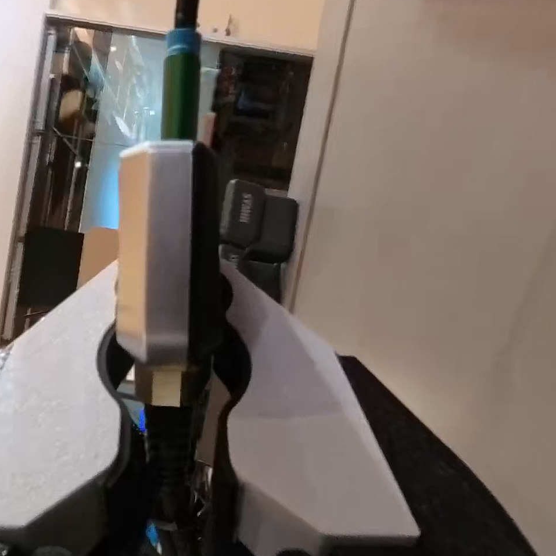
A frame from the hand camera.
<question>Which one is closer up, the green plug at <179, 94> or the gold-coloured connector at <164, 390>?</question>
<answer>gold-coloured connector</answer>
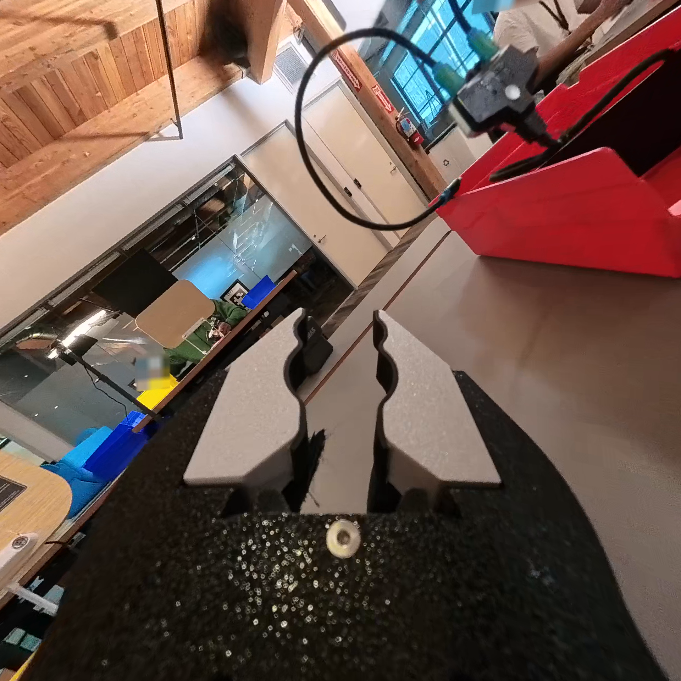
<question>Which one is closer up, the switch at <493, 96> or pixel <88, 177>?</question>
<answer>switch at <493, 96></answer>
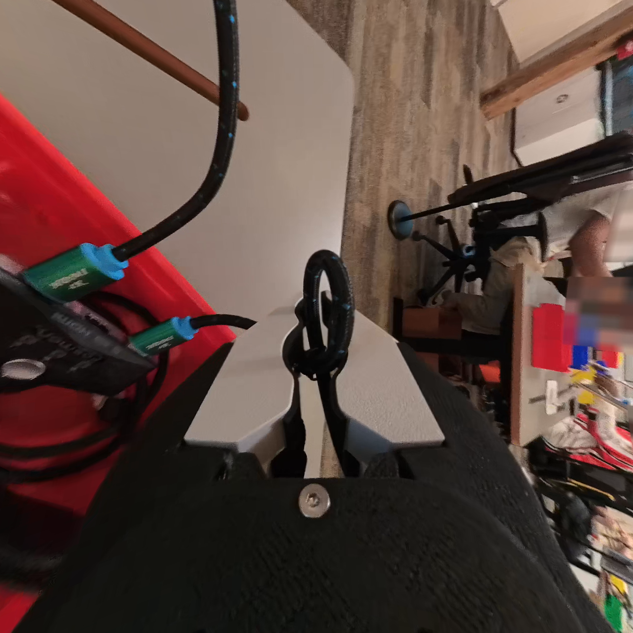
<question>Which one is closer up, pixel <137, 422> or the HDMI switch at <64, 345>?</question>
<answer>HDMI switch at <64, 345></answer>
